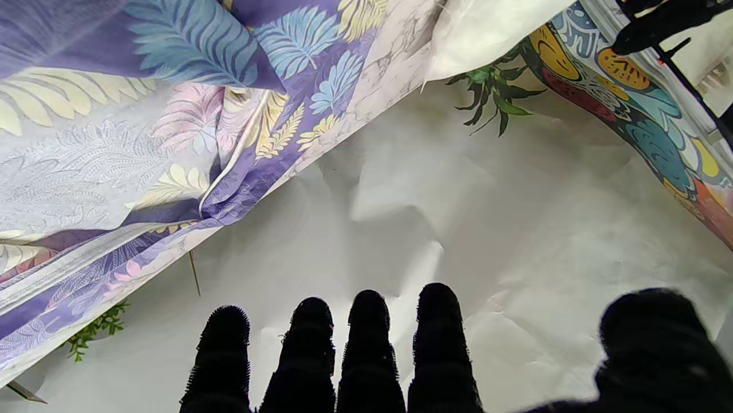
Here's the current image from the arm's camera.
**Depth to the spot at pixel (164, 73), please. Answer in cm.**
15.6 cm

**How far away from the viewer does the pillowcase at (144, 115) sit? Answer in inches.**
7.4 in

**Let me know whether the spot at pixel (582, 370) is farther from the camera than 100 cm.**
no

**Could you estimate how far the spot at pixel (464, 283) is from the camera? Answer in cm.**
80.4 cm

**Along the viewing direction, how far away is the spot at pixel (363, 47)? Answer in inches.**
12.8 in

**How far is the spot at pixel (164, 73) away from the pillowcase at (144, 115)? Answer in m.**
0.047 m

